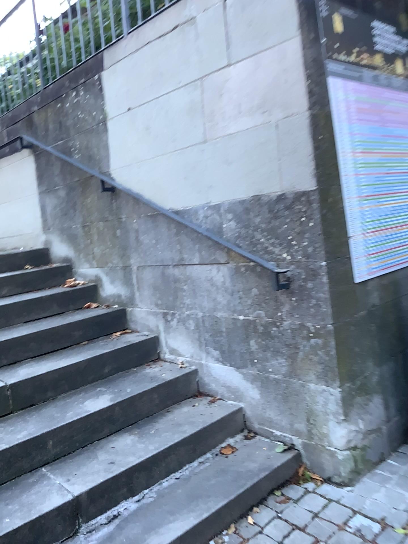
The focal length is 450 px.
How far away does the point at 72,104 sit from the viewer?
10.7 feet

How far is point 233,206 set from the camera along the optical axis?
225cm

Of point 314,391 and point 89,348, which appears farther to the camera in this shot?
point 89,348

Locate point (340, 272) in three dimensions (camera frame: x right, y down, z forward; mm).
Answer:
(587, 26, 1947)

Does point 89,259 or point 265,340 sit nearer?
point 265,340

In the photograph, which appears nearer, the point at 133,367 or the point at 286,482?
the point at 286,482

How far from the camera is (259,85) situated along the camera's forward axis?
81.2 inches

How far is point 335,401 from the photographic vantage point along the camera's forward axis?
6.39 ft

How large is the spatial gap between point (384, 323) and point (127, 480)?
135 centimetres

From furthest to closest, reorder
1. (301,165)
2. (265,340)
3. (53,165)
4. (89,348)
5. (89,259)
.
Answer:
(53,165)
(89,259)
(89,348)
(265,340)
(301,165)

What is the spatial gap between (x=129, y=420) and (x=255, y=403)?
2.07 ft

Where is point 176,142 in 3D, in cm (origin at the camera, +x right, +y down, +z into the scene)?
(-15, -68, 251)

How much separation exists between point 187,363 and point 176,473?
726 mm

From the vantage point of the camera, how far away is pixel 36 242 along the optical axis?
4.16 metres

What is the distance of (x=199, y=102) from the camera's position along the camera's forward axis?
7.71 feet

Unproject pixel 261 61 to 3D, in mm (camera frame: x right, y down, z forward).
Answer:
(262, -918, 2039)

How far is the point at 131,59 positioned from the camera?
2.74 meters

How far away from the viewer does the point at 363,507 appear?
71.3 inches

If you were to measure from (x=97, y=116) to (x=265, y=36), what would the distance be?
1.45 metres

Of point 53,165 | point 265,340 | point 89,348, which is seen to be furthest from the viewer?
point 53,165

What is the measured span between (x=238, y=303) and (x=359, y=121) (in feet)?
3.43

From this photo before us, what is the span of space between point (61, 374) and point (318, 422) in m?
1.31

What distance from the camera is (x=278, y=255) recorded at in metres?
2.09
